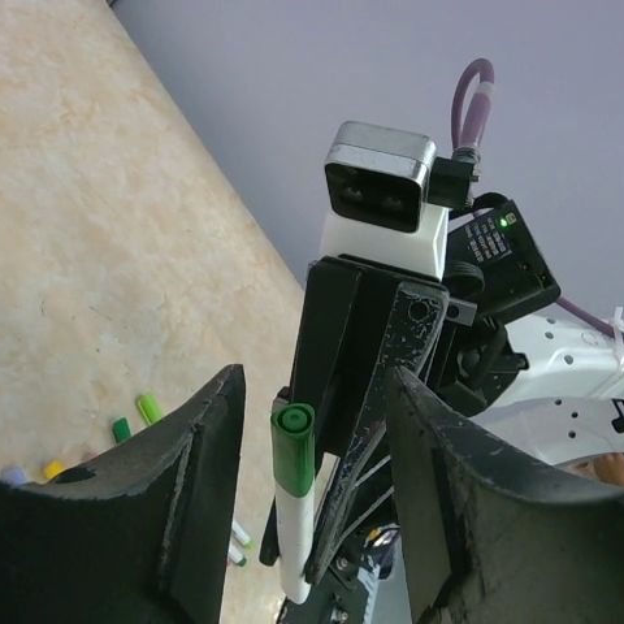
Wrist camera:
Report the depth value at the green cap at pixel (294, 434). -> About 13.3 centimetres
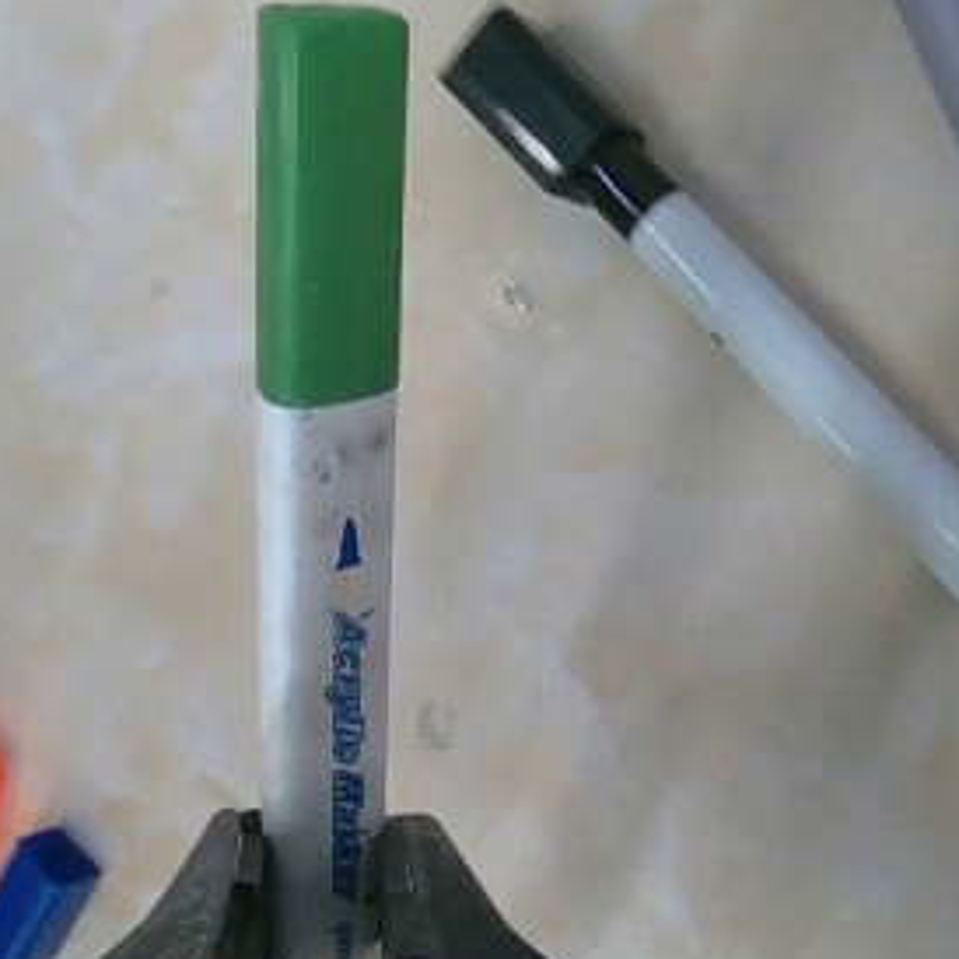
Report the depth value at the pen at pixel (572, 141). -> About 16.6 centimetres
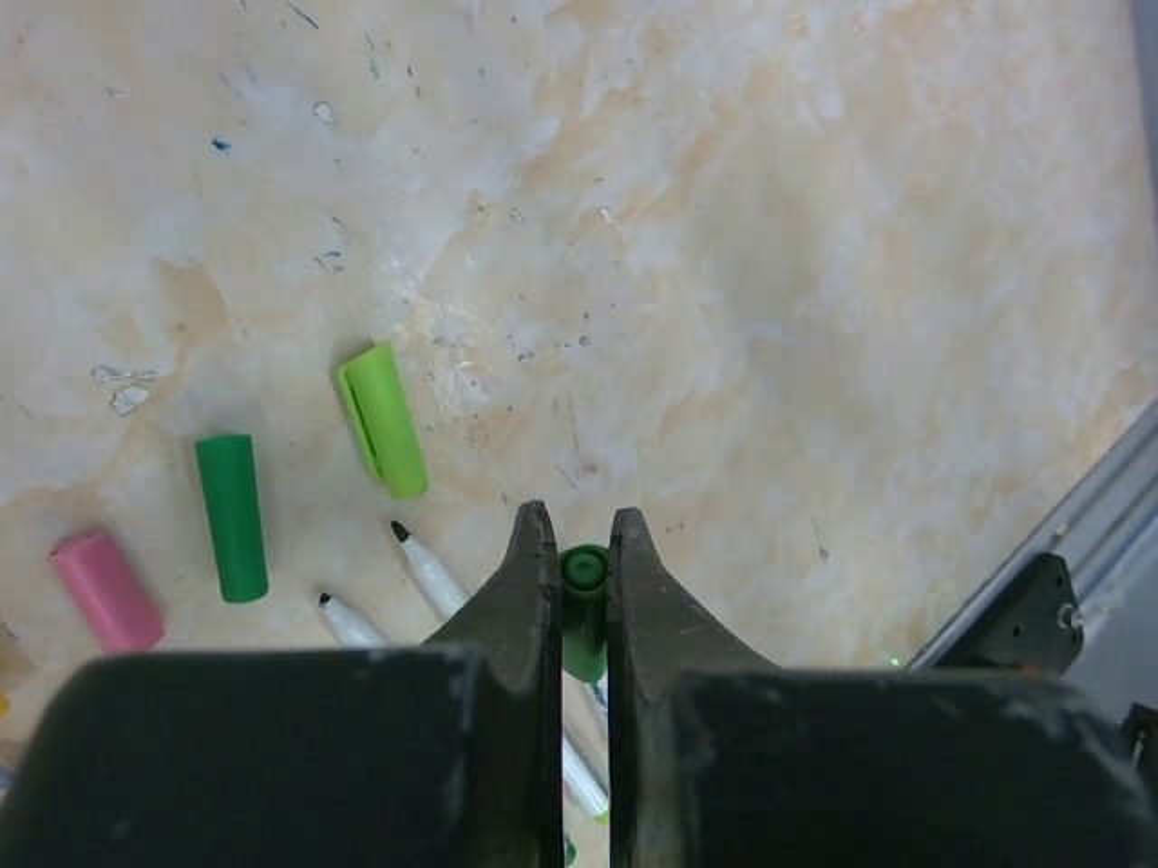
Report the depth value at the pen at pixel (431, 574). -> About 20.0 centimetres
